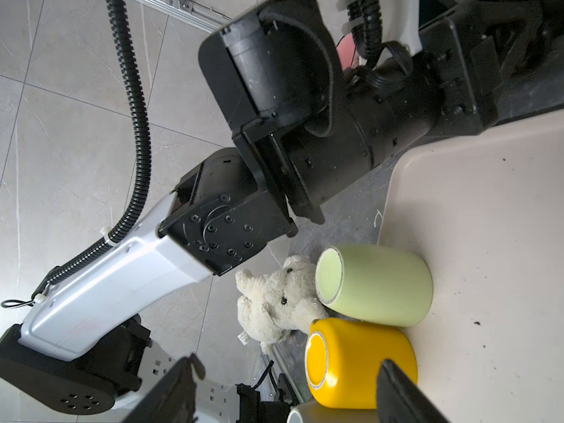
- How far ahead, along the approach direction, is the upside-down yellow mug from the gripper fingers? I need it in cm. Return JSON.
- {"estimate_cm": 10.7}
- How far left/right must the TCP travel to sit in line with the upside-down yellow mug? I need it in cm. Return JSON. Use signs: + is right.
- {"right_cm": 7.3}
